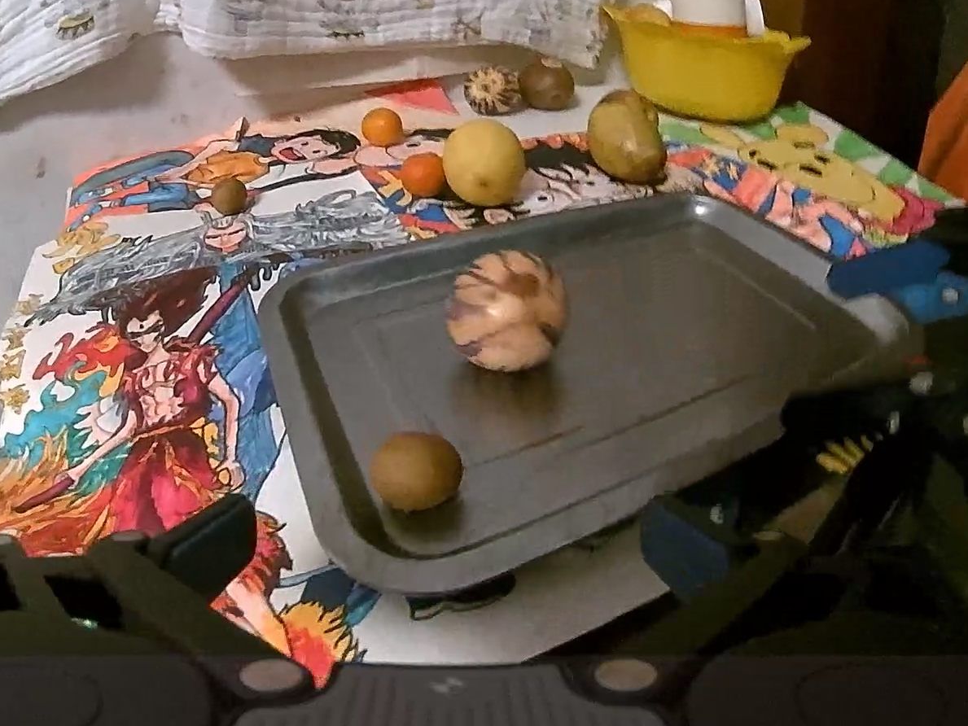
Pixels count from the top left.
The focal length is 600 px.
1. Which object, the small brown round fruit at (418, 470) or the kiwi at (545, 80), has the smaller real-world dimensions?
the small brown round fruit
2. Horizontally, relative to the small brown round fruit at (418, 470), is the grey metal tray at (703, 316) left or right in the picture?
right
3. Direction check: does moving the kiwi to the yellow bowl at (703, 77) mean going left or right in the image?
right
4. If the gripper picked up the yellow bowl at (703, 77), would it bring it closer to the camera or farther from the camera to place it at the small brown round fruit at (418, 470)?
closer
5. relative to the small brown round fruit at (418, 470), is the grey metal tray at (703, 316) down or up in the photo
up
